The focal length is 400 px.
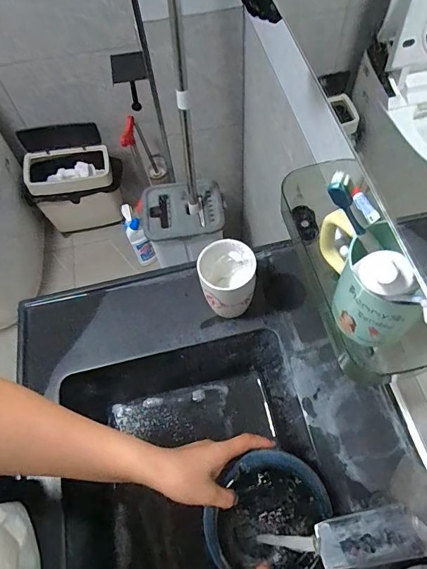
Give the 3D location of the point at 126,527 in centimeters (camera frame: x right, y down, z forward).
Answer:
(-12.3, 34.6, 57.6)

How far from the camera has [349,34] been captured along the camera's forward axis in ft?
5.34

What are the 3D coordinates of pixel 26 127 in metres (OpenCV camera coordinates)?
(-0.675, -0.567, 1.449)

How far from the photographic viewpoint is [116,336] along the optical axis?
592 millimetres

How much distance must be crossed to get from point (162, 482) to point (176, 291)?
287 millimetres

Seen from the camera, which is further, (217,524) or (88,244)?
(88,244)

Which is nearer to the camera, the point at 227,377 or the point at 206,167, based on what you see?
the point at 227,377

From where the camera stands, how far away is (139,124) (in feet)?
5.20

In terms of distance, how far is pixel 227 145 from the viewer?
47.28 inches

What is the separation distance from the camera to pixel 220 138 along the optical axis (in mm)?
1172

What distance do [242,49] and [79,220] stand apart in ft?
3.32

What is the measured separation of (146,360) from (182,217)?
2.174ft

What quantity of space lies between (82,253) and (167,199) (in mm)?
746

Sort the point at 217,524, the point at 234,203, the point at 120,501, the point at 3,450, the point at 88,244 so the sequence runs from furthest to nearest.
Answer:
the point at 88,244 → the point at 234,203 → the point at 120,501 → the point at 217,524 → the point at 3,450

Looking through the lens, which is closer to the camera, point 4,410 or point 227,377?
point 4,410

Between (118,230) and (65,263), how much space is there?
281mm

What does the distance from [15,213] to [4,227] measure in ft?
0.22

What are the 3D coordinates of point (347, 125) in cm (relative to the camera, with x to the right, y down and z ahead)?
(55.7, -66.0, 161.9)

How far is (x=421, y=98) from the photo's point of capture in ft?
4.83

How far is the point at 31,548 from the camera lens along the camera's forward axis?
0.43 metres

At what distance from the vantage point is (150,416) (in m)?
0.65

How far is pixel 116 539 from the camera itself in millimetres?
552

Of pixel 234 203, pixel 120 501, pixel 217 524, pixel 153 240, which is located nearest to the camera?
pixel 217 524
